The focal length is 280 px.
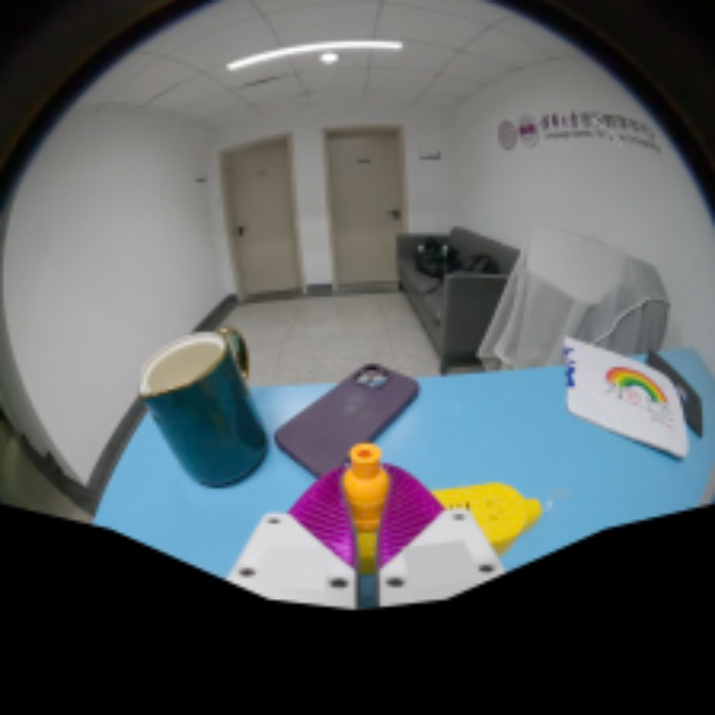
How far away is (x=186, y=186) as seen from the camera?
2.09 metres

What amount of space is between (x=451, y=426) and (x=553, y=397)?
0.522ft

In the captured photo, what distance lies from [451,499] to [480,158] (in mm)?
2986

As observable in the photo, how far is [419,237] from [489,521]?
127.22 inches

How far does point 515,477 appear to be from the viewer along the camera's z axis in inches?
8.29

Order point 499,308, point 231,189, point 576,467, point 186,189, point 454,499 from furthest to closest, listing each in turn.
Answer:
point 231,189 > point 186,189 > point 499,308 > point 576,467 > point 454,499

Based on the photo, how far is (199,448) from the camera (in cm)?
18.8

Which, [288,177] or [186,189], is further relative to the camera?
[288,177]

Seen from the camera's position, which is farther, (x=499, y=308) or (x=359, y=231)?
(x=359, y=231)

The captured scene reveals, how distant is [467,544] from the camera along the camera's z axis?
73 mm

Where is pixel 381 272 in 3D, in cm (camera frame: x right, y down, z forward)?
(29.5, -105.7, 341.7)

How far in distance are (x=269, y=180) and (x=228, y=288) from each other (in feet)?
4.92

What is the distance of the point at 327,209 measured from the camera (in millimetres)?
2892

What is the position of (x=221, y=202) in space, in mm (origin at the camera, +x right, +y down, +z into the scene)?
(-1653, -1868, 2710)

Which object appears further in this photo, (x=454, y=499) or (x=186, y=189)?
(x=186, y=189)

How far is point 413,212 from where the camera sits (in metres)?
2.96

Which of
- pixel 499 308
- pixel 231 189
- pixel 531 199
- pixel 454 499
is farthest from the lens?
pixel 231 189

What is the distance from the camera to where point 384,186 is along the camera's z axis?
286.5 cm

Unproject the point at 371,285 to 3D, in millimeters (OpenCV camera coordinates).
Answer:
(171, -878, 3384)

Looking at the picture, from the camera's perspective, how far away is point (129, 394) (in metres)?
1.50

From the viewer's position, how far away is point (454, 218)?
2.99m

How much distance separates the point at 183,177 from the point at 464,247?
307.2cm

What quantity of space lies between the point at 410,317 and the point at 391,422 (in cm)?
244.7
